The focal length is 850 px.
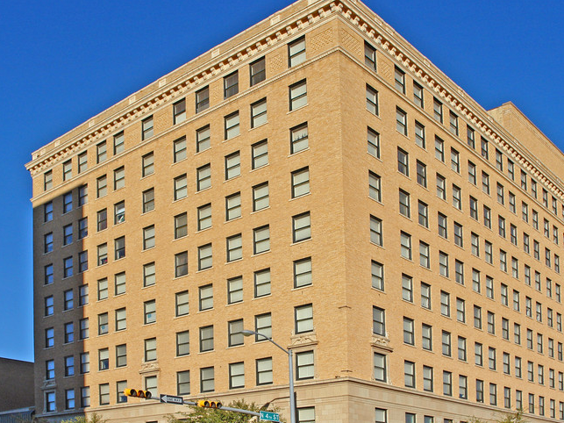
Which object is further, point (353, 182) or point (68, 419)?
point (68, 419)

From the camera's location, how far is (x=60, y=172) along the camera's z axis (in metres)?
78.9

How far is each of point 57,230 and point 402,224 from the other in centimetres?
3472

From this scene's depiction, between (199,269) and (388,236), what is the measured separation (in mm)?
14170

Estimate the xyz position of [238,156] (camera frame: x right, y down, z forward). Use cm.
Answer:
(-307, -385, 5974)

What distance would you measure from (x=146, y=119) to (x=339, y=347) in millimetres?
28513

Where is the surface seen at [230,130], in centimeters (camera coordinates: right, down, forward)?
(-369, -581, 6093)

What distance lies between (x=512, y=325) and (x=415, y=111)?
897 inches

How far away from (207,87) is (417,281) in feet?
69.5

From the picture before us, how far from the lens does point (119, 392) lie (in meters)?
66.8

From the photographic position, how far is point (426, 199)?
61.4m

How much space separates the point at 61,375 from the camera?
73986mm

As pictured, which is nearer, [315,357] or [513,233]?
[315,357]

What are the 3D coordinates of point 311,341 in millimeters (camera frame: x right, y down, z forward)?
(1822, 7945, 51457)

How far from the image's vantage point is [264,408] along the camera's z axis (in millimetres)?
53046

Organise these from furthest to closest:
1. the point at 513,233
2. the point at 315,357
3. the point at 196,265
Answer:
1. the point at 513,233
2. the point at 196,265
3. the point at 315,357

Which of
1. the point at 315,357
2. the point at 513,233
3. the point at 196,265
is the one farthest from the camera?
the point at 513,233

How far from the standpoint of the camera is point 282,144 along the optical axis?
185 feet

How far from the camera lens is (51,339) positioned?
76.4m

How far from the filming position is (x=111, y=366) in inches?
2676

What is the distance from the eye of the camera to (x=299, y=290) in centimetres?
5320

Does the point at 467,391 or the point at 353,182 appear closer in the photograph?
the point at 353,182

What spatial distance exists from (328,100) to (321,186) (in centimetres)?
553
